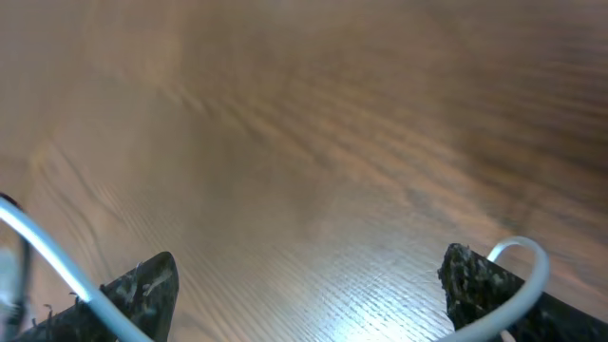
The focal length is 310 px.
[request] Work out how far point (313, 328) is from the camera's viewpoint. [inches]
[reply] About 9.0in.
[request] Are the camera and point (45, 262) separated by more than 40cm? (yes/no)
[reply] Yes.
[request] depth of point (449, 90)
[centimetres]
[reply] About 20.5cm.
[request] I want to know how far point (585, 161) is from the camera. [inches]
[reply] About 6.3in.
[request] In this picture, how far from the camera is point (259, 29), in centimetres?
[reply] About 32.9cm.
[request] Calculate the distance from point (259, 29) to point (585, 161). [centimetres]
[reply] About 29.5cm.
